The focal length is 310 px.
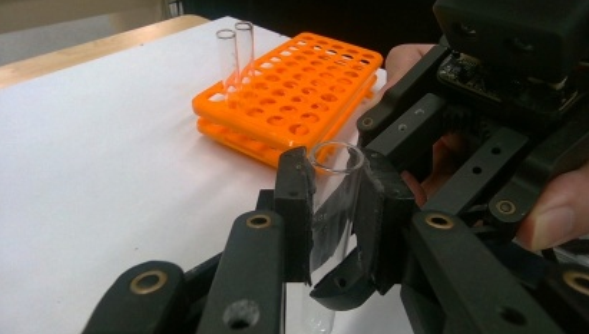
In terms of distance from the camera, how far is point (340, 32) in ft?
3.718

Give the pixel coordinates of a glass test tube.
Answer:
(331, 205)

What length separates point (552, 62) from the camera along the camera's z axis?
100 mm

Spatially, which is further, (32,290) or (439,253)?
(32,290)

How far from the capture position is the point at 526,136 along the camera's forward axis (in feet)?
0.344

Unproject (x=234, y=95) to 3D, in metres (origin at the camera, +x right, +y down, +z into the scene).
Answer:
(-0.055, -0.066, 0.287)

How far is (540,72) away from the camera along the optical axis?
0.107 metres

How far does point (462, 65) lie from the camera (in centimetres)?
13.0

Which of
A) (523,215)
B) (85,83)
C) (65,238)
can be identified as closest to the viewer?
(523,215)

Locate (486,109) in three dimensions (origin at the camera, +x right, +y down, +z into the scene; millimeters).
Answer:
(76, -23, 122)

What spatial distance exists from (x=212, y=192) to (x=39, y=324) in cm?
13.8

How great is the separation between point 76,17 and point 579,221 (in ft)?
5.946

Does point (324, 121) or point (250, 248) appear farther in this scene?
point (324, 121)

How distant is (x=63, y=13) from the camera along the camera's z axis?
1.339 m

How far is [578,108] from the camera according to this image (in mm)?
104

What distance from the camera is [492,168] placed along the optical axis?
0.103m

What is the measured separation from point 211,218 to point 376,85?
0.312 meters

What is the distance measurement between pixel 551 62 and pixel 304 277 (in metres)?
0.105
